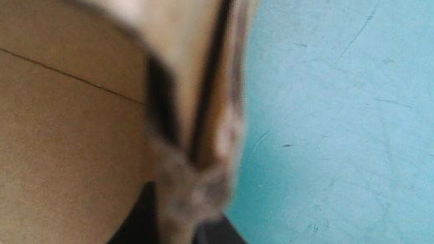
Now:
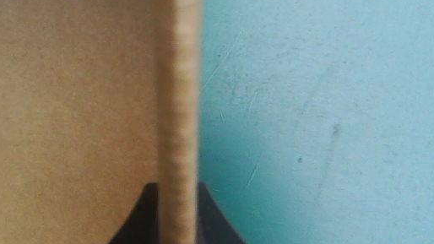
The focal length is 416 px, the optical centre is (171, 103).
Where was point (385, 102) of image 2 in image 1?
out of view
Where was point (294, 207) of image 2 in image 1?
[426, 73]
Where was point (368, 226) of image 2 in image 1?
out of view
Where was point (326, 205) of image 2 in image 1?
out of view
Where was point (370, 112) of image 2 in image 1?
out of view
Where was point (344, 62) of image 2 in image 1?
out of view
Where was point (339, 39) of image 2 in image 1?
out of view
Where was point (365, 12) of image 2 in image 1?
out of view
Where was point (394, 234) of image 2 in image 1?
out of view
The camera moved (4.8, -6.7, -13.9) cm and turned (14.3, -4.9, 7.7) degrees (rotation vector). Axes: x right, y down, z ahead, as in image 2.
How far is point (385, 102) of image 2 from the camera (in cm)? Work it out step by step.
Same point in image 1: out of view, so can't triangulate
Depth ≈ 34.4 cm
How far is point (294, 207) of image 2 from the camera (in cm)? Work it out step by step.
Same point in image 1: (426, 73)
Lens distortion: small
Corrected for the turn = (426, 73) rotated by (-14.3, 4.9, -7.7) degrees = (479, 140)
Parallax in x = 479 − 294 = 185 px
Pixels from centre = 479 − 171 = 308 px
Depth = (focal length × move right − pixels from centre × move ahead) ÷ parallax = (416 × 4.8 − 308 × (-13.9)) ÷ 185 = (1996.8 − (-4281.2)) ÷ 185 = 6278 ÷ 185 = 33.9 cm
